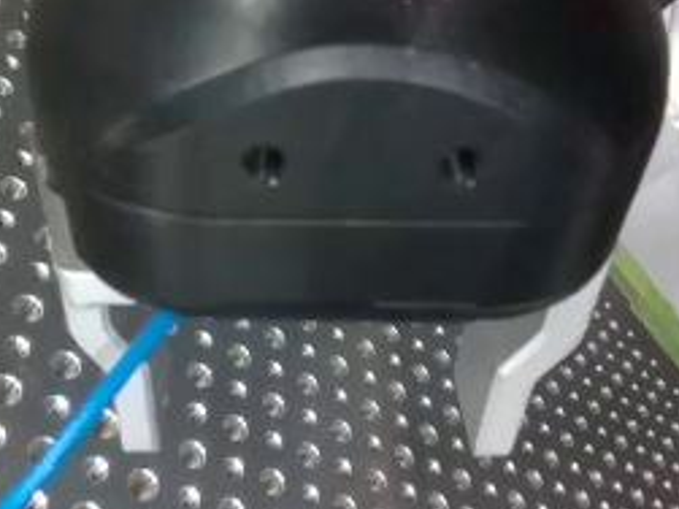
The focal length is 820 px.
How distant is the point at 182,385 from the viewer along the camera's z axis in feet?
0.810

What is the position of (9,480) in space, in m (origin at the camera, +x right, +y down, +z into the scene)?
(-0.081, 0.055, 0.194)

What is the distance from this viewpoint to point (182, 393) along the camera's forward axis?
24.5 centimetres

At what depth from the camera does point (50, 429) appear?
8.13 inches

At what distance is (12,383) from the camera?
0.207 m

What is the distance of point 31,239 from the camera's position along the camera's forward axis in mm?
232

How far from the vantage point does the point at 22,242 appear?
230 mm

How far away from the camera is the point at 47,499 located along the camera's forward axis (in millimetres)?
200

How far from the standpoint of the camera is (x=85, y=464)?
0.698 ft

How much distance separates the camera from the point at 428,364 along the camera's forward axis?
327mm

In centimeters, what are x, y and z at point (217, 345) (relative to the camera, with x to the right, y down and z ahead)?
(-3.9, 2.9, 26.3)
